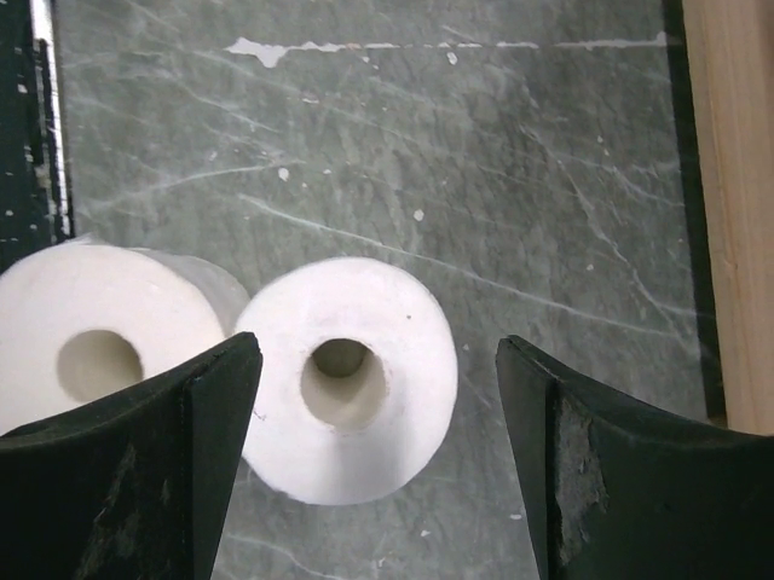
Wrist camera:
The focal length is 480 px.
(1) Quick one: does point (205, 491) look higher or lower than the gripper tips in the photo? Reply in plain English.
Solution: In the photo, point (205, 491) appears lower than the gripper tips.
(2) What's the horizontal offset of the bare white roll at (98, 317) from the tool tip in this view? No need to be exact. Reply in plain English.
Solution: I need to move sideways to line up with the bare white roll at (98, 317), and the move is 13 cm to the left.
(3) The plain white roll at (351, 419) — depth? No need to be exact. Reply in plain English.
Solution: From where the picture was taken, the plain white roll at (351, 419) is about 21 cm away.
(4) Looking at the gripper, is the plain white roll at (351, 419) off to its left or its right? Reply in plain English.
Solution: The lateral correction needed for the plain white roll at (351, 419) is to the left.
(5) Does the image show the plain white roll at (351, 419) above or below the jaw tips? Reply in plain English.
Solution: The plain white roll at (351, 419) appears below the jaw tips in the image.
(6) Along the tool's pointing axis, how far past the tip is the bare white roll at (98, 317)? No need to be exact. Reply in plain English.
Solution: The approach depth from the fingertips to the bare white roll at (98, 317) is about 4 cm.
